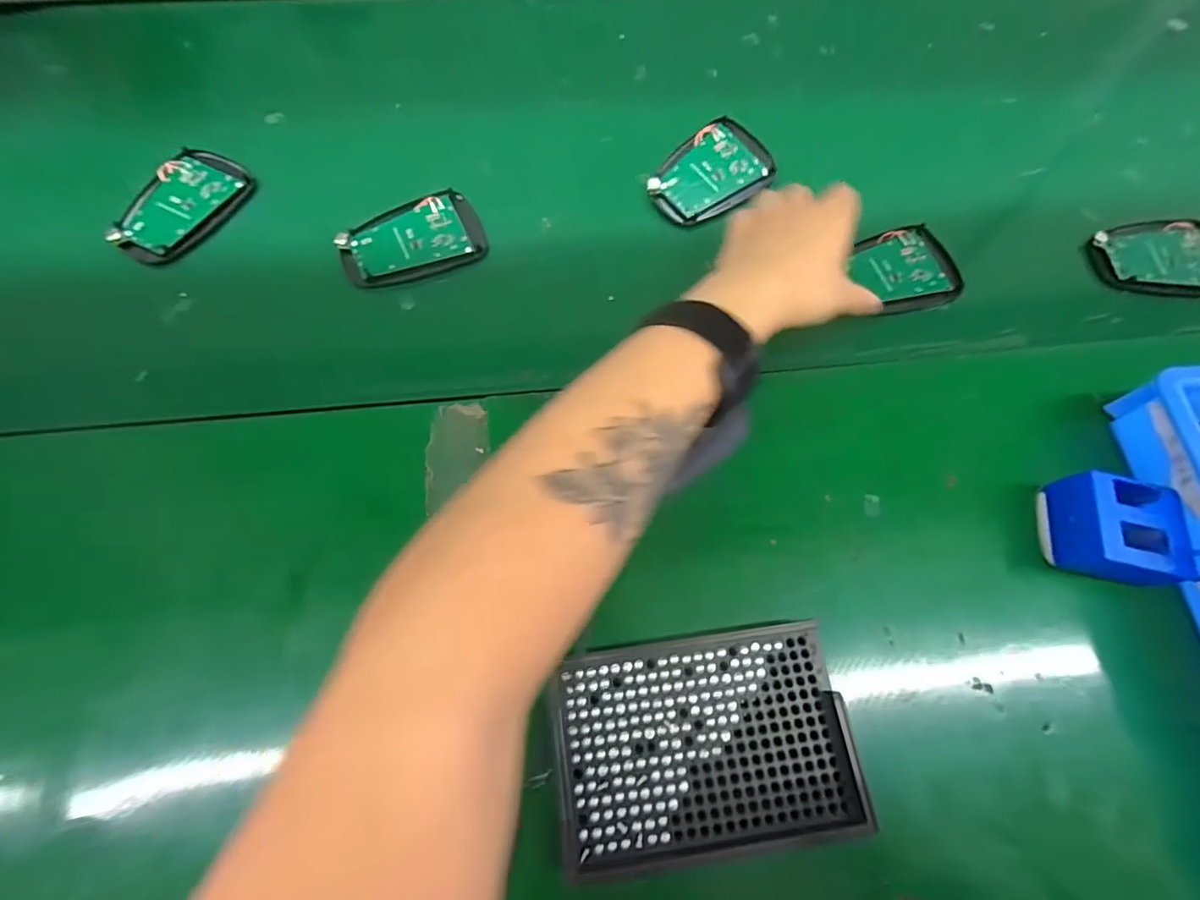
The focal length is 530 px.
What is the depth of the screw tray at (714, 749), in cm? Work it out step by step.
Edges: (557, 772), (848, 720)
Real size ≈ 14.2 cm
Apparent size = sqrt((848 - 557)^2 + (772 - 720)^2) = 296 px
Distance = focal length * real size / apparent size = 530 * 14.2 / 296 = 25.4 cm
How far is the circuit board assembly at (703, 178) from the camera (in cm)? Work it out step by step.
Edges: (662, 214), (757, 139)
Real size ≈ 9.1 cm
Apparent size = sqrt((757 - 662)^2 + (214 - 139)^2) = 121 px
Distance = focal length * real size / apparent size = 530 * 9.1 / 121 = 39.9 cm
